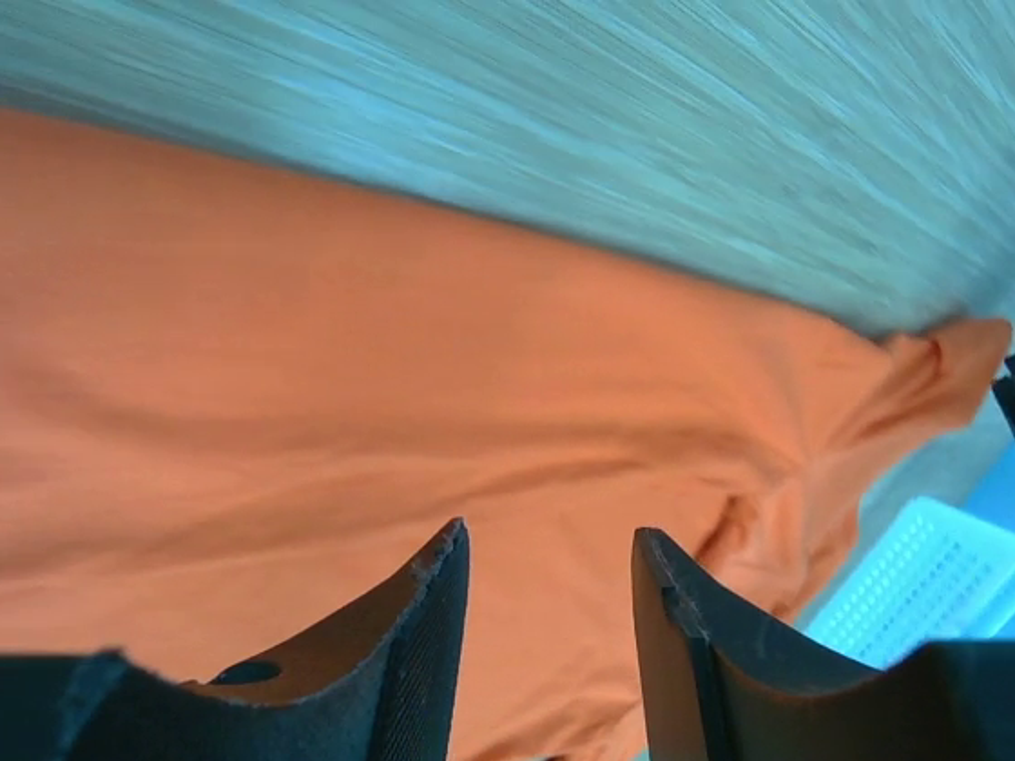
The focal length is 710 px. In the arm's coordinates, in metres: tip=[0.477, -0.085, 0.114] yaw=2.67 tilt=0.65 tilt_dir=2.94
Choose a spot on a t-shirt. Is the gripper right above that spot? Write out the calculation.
T-shirt: at (261, 372)
Where the gripper would land: (362, 327)
Gap right in the image: about -0.030 m
Gap up in the image: about -0.004 m
Image right, in the arm's axes = (cos(yaw), sin(yaw)) = (cos(2.67), sin(2.67)) = (-0.891, 0.454)
Image up, in the arm's axes = (-sin(yaw), cos(yaw)) = (-0.454, -0.891)
Move = gap right * image right + gap up * image up = -0.030 * (-0.891, 0.454) + (-0.004) * (-0.454, -0.891) = (0.029, -0.010) m
Goal = tip + move = (0.477, -0.085) + (0.029, -0.010) = (0.506, -0.095) m
Distance to move = sqrt(0.029^2 + (-0.010)^2) = 0.031 m
Lined up (within 0.02 m)? 0.031 >= 0.02, so no
